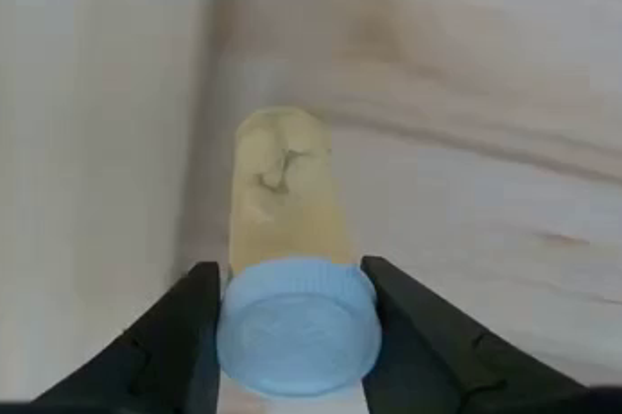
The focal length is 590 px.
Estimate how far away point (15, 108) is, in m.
0.181
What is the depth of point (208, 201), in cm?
23.4
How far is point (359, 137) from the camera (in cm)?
21.5
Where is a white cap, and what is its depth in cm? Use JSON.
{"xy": [298, 330], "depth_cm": 8.4}
